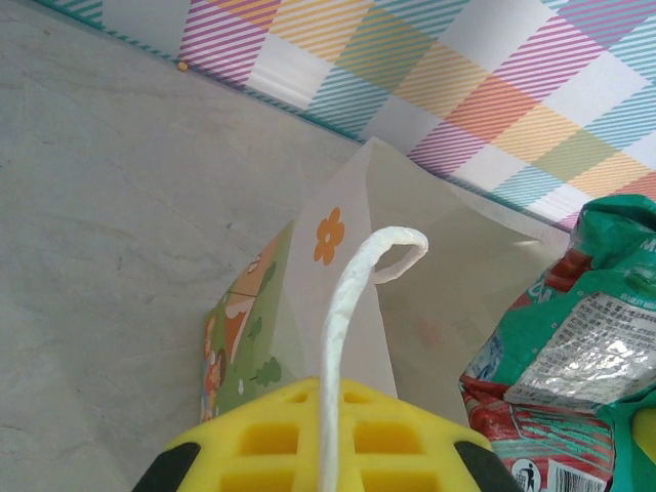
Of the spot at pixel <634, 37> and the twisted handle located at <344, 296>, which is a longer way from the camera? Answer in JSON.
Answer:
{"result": "spot at pixel <634, 37>"}
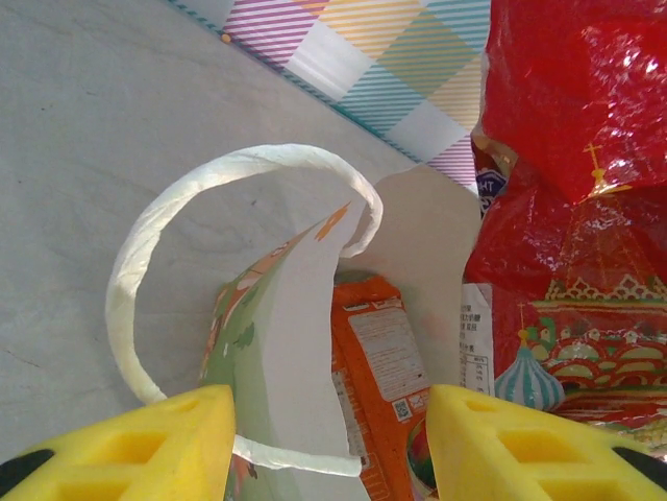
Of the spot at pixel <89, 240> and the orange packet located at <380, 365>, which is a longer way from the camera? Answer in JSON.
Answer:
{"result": "spot at pixel <89, 240>"}
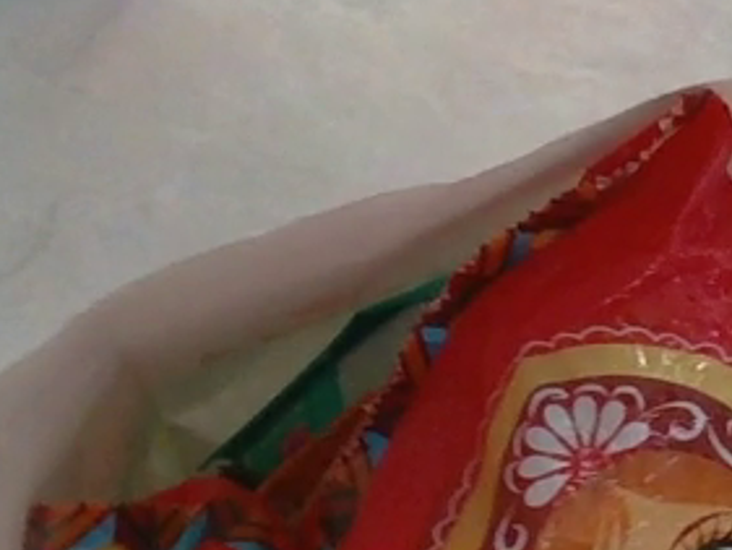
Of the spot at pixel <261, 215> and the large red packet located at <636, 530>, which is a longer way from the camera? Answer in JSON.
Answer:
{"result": "spot at pixel <261, 215>"}
